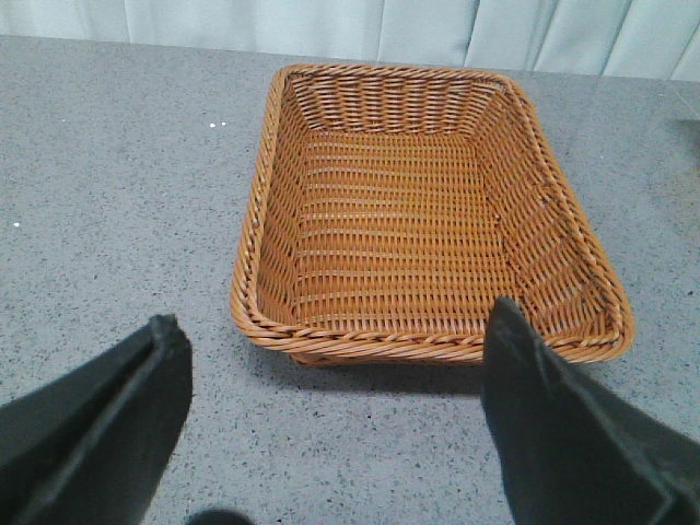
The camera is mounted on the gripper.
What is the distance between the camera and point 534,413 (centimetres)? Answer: 9.5 centimetres
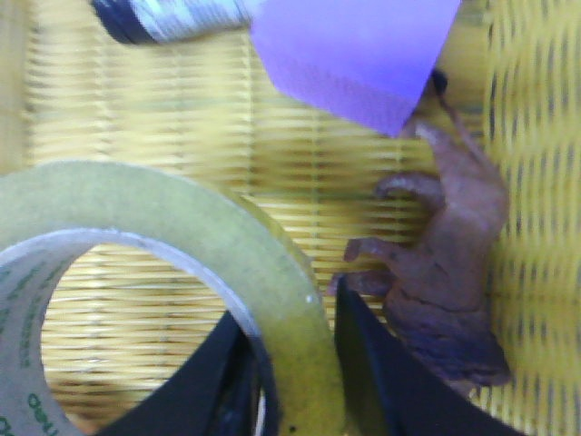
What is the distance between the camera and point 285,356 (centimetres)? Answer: 9.2 centimetres
